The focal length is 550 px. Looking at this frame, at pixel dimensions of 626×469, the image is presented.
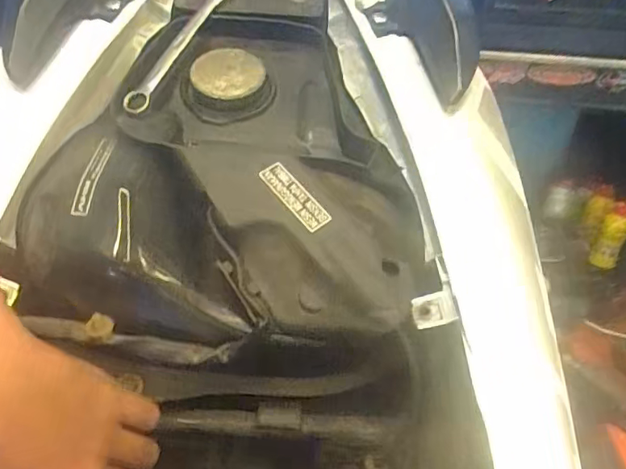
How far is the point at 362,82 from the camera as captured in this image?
41.0 centimetres

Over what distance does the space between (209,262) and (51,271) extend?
3.58 inches

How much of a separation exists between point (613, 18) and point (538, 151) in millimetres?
290

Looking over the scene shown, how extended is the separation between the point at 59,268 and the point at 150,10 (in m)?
0.260

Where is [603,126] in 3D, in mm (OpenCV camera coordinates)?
(599, -222, 1163)

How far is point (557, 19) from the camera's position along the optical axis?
3.512 ft

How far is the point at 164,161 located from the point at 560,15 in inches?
38.47

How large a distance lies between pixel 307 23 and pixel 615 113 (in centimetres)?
91.4

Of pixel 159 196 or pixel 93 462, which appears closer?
pixel 93 462

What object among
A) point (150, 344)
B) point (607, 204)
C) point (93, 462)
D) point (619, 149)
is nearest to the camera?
point (93, 462)

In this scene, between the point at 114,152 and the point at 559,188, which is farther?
the point at 559,188

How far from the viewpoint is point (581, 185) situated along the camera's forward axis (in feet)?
4.320

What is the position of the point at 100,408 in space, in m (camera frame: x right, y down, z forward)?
(-0.106, 0.087, 0.269)

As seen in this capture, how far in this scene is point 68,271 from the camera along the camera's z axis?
31.2 centimetres

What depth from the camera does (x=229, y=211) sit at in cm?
33.5

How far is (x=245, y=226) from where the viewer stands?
1.088 ft

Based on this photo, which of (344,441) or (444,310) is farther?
(344,441)

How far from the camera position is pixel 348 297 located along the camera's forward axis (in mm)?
311

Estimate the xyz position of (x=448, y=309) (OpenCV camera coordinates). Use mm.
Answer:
(70, 39, 289)

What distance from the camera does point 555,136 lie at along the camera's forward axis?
1.201 meters

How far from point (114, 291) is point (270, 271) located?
92mm

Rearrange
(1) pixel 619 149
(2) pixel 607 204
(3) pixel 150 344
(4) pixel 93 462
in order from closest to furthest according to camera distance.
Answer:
1. (4) pixel 93 462
2. (3) pixel 150 344
3. (1) pixel 619 149
4. (2) pixel 607 204

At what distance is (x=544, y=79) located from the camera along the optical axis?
105.7 centimetres
